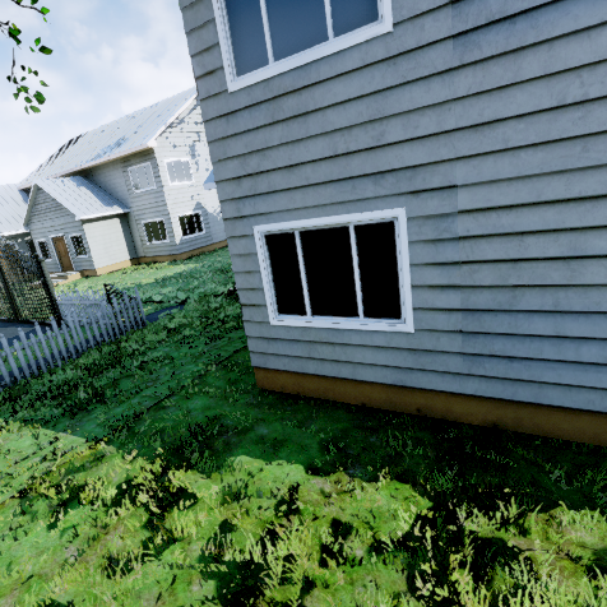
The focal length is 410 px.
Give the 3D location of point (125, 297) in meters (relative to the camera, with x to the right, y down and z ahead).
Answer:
(-4.84, -0.14, 10.60)

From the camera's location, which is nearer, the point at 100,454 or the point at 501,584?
the point at 501,584

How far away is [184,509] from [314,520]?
138 centimetres

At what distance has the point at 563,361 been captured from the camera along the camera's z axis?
418 cm

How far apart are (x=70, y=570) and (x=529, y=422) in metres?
4.69

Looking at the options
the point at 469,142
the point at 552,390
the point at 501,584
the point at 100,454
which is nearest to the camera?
the point at 501,584

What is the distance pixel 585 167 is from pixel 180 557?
479cm

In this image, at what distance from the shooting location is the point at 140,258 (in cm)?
2477

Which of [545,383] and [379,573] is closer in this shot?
[379,573]

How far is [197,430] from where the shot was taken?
5504 millimetres

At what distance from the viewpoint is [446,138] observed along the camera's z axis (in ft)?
13.3

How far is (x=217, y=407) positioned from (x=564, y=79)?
538 cm

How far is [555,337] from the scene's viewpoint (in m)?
4.14

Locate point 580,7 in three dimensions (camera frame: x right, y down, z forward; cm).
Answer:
(204, -221, 337)

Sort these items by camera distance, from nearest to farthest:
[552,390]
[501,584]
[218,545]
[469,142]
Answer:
[501,584], [218,545], [469,142], [552,390]

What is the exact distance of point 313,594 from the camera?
10.0 ft

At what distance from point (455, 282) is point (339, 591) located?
3.04m

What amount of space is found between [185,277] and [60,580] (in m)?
15.0

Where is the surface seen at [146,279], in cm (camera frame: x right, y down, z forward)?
(-740, -107, 1842)

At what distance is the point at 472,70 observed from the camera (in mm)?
3806

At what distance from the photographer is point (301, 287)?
17.8 feet

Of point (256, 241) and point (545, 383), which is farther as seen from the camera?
point (256, 241)

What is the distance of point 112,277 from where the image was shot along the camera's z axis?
2130 centimetres
